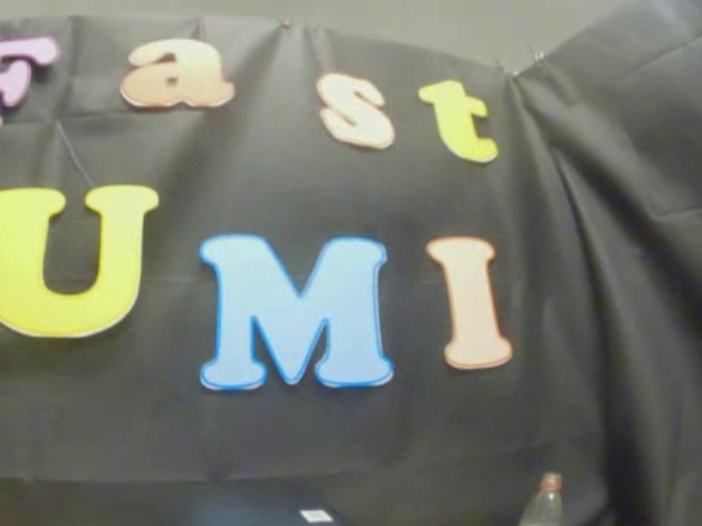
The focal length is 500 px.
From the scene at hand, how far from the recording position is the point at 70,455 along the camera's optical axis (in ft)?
2.172

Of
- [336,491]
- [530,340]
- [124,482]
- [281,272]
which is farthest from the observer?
[530,340]

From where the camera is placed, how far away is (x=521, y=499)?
3.097ft

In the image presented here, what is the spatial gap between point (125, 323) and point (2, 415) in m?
0.295

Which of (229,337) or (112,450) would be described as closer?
(112,450)

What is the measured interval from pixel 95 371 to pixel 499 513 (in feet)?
2.981

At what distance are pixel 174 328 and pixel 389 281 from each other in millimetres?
456

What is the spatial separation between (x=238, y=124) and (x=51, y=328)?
655mm

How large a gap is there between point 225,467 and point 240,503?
224mm

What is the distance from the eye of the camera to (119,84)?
3.294ft

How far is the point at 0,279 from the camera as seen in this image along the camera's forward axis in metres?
0.711

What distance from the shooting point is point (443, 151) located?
125.8cm

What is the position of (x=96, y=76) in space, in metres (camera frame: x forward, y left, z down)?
(0.995, 0.555, -0.540)

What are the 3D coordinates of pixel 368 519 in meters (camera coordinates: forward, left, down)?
(0.819, -0.075, 0.532)

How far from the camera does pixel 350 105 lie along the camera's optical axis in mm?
1208

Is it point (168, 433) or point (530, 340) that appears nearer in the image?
point (168, 433)

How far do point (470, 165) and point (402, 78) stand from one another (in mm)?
343

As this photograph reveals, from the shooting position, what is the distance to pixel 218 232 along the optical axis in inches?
36.46

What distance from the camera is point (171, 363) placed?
2.592 feet

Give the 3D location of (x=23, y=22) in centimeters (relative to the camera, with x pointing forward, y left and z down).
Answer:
(101.4, 80.8, -84.3)

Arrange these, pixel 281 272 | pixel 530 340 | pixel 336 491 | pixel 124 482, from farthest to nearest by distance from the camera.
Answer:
pixel 530 340
pixel 281 272
pixel 336 491
pixel 124 482

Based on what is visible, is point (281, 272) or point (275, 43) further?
point (275, 43)

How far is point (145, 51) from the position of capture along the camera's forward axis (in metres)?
1.079
